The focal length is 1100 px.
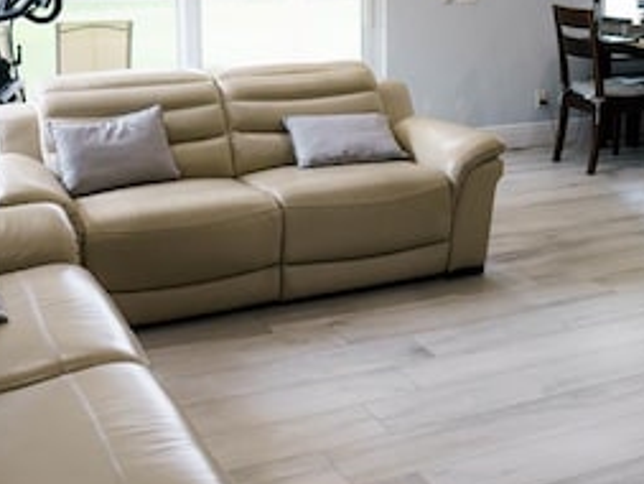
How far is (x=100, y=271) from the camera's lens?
153 inches

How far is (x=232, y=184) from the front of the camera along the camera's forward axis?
427 centimetres

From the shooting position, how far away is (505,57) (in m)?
6.70

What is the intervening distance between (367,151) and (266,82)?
564 mm

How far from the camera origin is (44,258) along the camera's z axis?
3.39 metres

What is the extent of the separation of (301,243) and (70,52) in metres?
2.18

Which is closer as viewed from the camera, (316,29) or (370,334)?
(370,334)

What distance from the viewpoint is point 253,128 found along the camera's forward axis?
15.1 ft

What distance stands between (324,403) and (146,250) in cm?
93

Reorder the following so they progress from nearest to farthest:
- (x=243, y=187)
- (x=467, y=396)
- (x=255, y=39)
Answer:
(x=467, y=396) < (x=243, y=187) < (x=255, y=39)

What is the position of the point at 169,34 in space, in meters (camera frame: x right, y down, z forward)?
(-0.82, -1.12, 5.92)

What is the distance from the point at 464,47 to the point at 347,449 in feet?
13.0

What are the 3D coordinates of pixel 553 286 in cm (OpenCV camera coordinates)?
(93, 18, 438)

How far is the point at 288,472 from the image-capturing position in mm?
3004

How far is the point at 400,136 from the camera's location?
15.5 ft

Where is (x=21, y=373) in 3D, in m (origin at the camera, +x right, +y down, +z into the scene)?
(-0.66, 0.29, 2.56)

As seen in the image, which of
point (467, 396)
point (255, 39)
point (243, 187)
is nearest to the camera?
point (467, 396)

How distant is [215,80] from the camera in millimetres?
4633

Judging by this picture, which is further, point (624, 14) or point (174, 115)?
point (624, 14)

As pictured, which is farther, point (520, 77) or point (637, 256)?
point (520, 77)

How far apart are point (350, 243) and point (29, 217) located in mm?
1259

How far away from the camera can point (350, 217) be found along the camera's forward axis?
13.7 feet

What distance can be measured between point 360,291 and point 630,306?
1.04m
